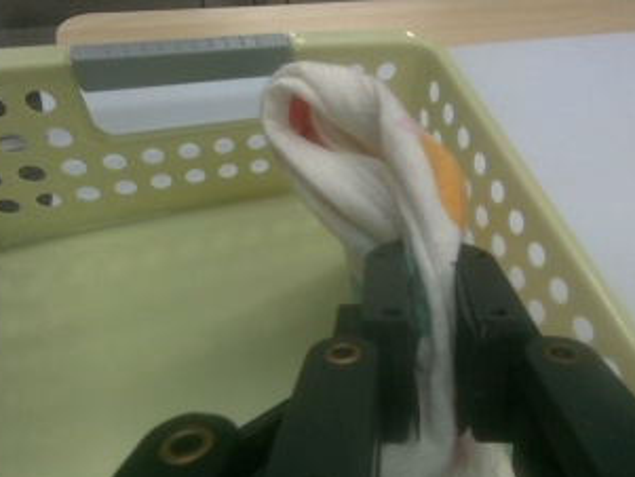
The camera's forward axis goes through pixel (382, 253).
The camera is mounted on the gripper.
(1) how far is the grey handle from the camera along each axis (x right, y down, z forward)? give three numbers in cm.
Solution: [-9.3, -6.7, 16.3]
